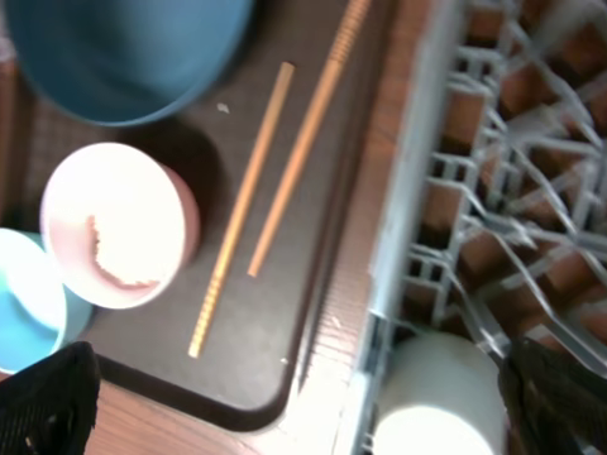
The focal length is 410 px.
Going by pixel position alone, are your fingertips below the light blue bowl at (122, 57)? Yes.
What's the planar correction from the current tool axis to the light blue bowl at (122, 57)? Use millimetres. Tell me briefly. Move the gripper 141 mm left and 58 mm up.
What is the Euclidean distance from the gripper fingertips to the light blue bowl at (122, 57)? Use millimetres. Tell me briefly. The light blue bowl at (122, 57) is 323 mm away.
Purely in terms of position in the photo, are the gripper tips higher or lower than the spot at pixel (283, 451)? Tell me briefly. The gripper tips are higher in the photo.
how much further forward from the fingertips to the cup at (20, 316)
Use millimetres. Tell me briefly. Estimated 229 mm.
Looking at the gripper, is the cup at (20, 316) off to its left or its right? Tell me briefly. left
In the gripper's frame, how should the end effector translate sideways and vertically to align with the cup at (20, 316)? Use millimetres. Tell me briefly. It's 250 mm left and 158 mm down.
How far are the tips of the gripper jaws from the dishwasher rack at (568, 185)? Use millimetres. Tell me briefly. roughly 237 mm
